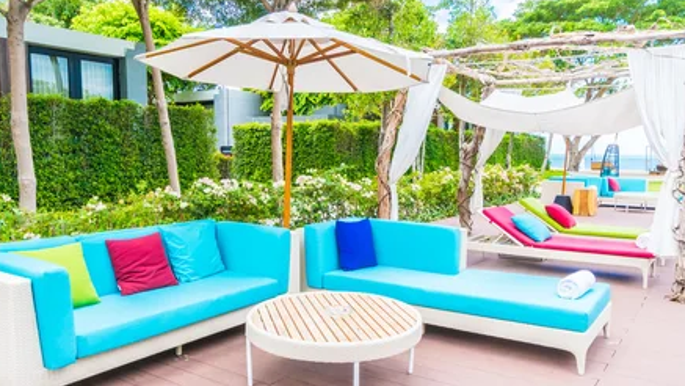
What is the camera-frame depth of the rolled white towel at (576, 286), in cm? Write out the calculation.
Edge pixels: (556, 293), (595, 277)
Actual size across the line of sight ≈ 30.1 cm
Size in the image = √((595 - 556)² + (293 - 277)²) = 42 px
Focal length ≈ 540 px
Depth = focal length · actual size / size in the image = 540 · 30.1 / 42 = 387.0 cm
